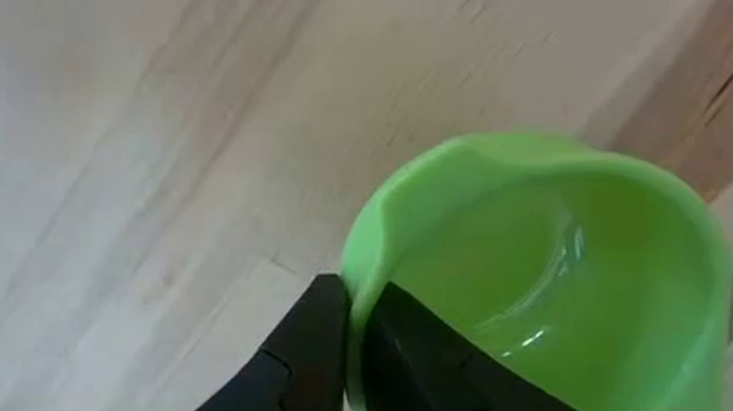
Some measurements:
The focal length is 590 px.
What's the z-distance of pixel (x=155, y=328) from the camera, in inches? 5.6 in
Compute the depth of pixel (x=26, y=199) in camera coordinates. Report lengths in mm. 122 mm
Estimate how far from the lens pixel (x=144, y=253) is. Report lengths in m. 0.134 m
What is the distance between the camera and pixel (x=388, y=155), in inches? 5.3 in
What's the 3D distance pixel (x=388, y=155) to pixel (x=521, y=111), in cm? 3.1 cm
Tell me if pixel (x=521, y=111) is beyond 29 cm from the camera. No
